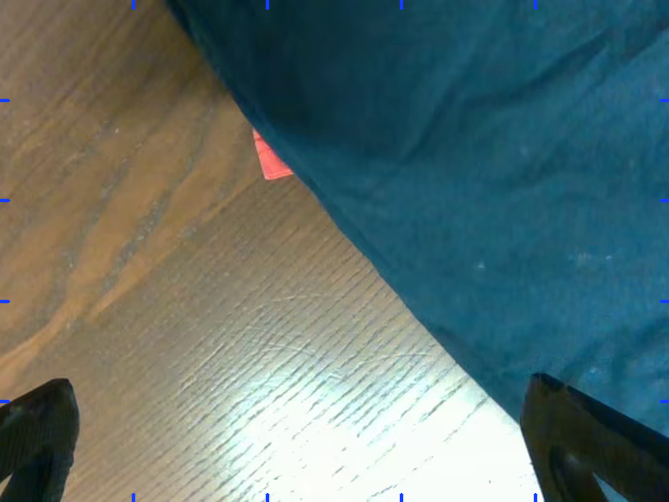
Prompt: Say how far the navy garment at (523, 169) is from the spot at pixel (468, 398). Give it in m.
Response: 0.113 m

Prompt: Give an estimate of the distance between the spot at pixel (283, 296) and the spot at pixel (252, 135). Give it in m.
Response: 0.077 m

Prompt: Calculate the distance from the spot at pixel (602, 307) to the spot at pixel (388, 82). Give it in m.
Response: 0.146 m

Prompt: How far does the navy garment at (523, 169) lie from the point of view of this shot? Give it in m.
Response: 0.212 m

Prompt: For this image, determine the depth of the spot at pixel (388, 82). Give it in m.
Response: 0.204 m

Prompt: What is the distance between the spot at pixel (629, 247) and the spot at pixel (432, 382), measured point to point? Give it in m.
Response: 0.111 m

